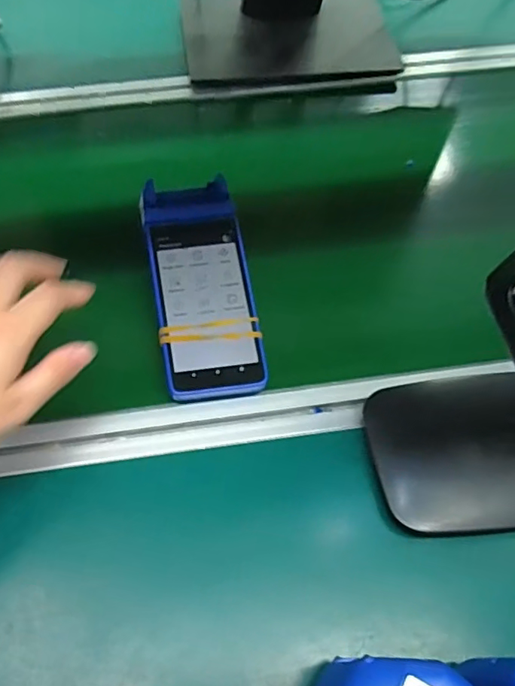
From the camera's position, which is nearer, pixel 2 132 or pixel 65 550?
pixel 65 550

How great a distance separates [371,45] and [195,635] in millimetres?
735

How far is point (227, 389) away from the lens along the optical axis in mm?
419

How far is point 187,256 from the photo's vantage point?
0.467 meters

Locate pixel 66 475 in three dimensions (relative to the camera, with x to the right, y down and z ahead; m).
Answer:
(-0.148, 0.103, 0.370)

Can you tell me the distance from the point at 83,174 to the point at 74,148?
1.35 inches

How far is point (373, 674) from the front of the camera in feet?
0.807

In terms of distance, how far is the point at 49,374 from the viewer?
300mm

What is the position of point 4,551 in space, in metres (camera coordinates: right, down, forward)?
(-0.180, 0.148, 0.322)

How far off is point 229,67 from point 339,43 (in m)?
0.139

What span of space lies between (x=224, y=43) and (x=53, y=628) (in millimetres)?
726

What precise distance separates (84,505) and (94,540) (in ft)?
0.093

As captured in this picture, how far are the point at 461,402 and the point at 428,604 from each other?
15.2 centimetres

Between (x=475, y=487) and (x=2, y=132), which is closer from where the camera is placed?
(x=475, y=487)

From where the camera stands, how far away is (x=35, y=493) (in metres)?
0.355

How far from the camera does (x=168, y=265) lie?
458mm

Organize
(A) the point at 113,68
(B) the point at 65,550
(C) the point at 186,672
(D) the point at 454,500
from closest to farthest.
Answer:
1. (C) the point at 186,672
2. (B) the point at 65,550
3. (D) the point at 454,500
4. (A) the point at 113,68

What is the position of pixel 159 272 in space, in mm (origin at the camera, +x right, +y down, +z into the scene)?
(-86, -54, 452)

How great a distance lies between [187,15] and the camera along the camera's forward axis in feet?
2.481

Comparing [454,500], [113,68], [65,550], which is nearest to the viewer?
[65,550]

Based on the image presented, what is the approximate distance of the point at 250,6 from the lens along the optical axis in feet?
2.455

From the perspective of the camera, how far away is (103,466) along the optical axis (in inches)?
14.82

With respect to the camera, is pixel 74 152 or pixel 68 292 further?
pixel 74 152
